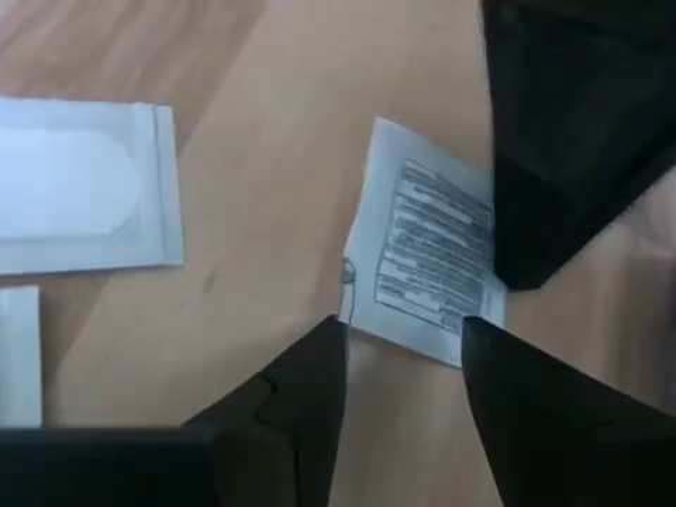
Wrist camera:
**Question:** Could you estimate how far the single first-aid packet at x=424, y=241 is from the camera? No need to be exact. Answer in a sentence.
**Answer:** Its depth is about 12 centimeters.

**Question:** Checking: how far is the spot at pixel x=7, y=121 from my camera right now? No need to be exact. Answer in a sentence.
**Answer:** I'd estimate 10 centimeters.

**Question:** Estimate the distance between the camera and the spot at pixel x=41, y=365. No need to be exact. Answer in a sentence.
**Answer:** The camera is 9 centimeters from the spot at pixel x=41, y=365.

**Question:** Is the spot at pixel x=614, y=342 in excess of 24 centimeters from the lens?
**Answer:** nope

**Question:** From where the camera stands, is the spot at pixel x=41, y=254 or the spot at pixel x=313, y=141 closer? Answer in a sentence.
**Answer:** The spot at pixel x=41, y=254 is nearer.

